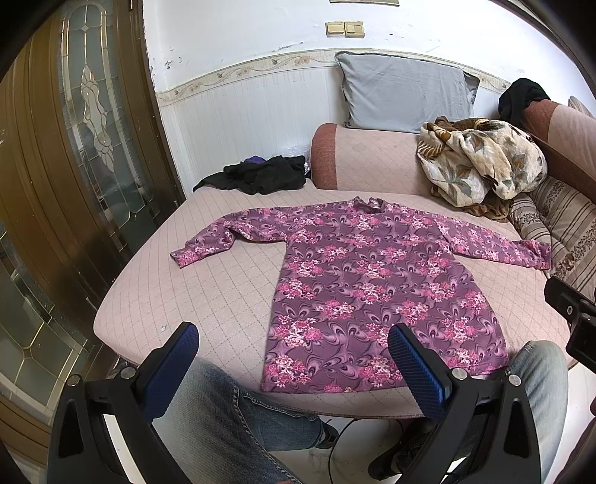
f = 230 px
### Not the pixel distance, the real one: how far is the pink quilted sofa seat at (209, 290) from the spot at pixel (414, 215)? (in mm) A rough figure will do.
Looks like 537 mm.

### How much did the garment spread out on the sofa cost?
Can't tell from the photo

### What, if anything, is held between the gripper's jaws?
Nothing

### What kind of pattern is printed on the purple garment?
Floral

